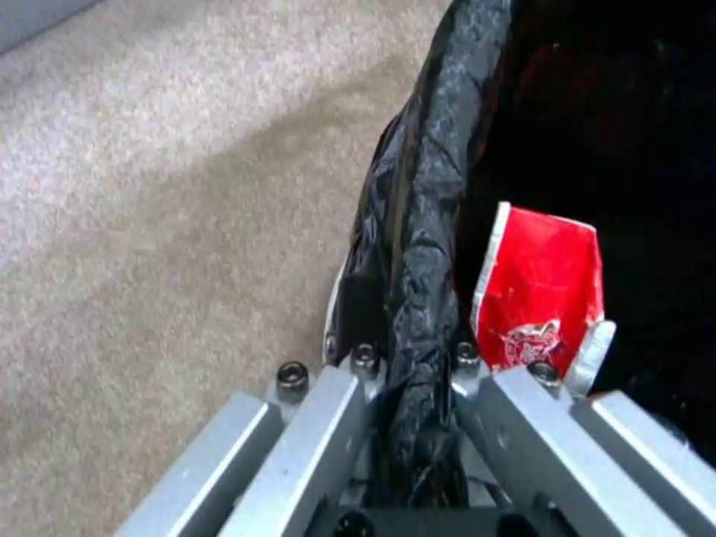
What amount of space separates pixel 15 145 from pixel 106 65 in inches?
3.76

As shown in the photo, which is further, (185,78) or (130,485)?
(185,78)

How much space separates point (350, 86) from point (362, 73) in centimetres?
2.5

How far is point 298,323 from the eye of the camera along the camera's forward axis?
0.340 meters

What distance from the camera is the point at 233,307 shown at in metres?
0.325

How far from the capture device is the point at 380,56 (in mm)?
469

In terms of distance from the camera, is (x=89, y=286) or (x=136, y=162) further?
(x=136, y=162)

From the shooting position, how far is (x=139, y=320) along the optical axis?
29.9cm

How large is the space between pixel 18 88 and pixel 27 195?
8.2cm

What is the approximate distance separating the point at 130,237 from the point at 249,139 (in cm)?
13.3

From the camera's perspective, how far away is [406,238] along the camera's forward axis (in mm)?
103

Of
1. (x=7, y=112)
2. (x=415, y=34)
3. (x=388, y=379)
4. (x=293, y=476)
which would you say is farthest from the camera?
(x=415, y=34)

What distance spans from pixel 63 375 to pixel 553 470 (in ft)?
1.097

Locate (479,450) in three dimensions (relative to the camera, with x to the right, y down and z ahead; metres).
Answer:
(0.030, 0.034, 0.088)

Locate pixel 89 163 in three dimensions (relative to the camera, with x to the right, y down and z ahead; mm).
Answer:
(-241, -69, 322)

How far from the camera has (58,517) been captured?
25.0 cm

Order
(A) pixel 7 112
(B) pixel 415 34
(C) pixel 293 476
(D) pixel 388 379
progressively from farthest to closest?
(B) pixel 415 34 → (A) pixel 7 112 → (D) pixel 388 379 → (C) pixel 293 476

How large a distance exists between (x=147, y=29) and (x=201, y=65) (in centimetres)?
6.0

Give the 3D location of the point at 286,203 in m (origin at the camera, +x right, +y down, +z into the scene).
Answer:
(-0.072, -0.048, 0.371)

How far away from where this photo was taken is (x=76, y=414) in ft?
0.882

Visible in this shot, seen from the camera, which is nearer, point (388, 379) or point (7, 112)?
point (388, 379)

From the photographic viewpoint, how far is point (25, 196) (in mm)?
299

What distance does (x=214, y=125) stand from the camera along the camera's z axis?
1.215 ft
